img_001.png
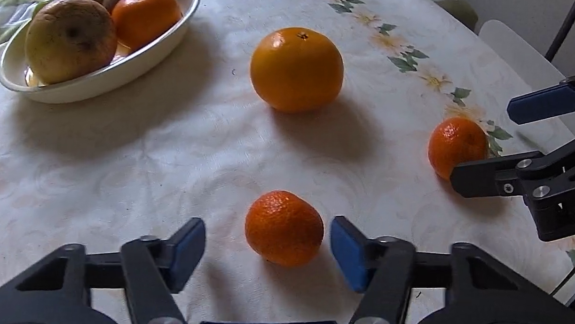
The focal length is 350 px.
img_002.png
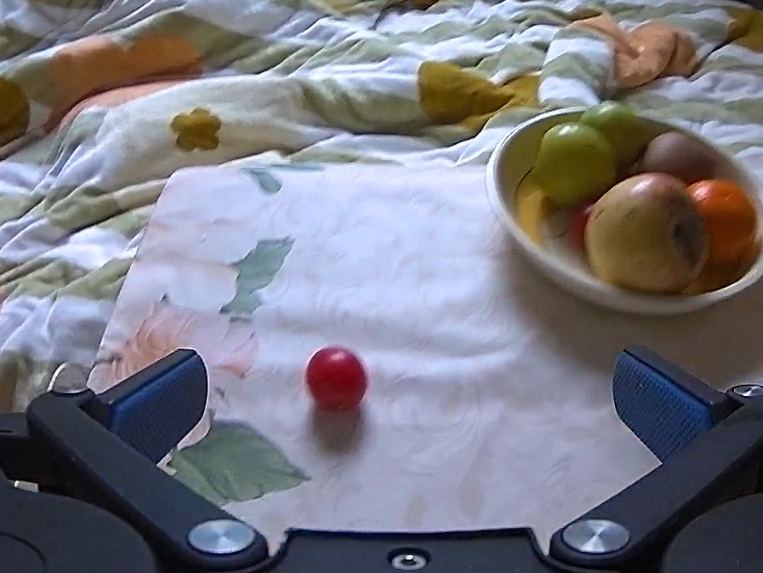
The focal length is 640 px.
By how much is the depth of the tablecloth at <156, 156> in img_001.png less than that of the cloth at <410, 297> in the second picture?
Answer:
15.6 cm.
